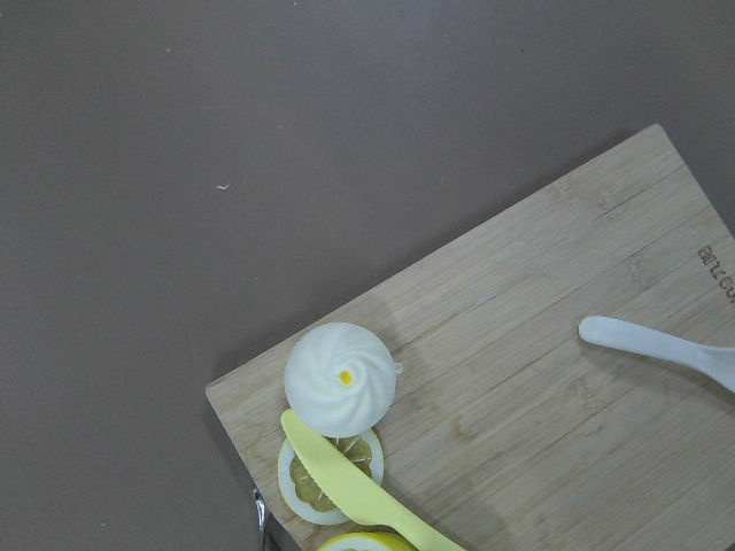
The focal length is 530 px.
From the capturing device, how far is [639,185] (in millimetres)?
342

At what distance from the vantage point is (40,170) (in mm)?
317

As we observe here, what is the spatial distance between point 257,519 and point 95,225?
0.195 metres

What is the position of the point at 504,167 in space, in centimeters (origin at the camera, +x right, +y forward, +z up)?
(9.0, 35.0, 7.3)

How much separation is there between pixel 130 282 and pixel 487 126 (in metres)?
0.245

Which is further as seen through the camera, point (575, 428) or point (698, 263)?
point (698, 263)

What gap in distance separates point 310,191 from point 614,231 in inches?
7.58

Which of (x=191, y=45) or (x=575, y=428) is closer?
(x=575, y=428)

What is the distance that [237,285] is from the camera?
320 mm

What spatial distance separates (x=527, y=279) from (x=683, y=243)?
0.108 metres

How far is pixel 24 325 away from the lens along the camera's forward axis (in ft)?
0.996

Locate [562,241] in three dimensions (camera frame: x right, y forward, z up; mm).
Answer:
(120, 330, 22)

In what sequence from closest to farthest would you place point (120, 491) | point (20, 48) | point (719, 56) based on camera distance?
point (120, 491), point (20, 48), point (719, 56)

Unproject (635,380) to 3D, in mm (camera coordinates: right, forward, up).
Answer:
(161, 321, -62)

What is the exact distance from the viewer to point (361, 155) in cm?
34.1

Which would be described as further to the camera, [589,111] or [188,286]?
[589,111]

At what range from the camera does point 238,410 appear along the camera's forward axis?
0.964 feet

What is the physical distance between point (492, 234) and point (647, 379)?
12.8 centimetres

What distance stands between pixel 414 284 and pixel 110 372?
18.2cm

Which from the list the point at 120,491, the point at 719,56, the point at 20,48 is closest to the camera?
the point at 120,491

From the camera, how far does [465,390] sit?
30.8cm

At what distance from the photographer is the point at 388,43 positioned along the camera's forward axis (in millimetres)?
354

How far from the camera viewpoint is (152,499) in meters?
0.297
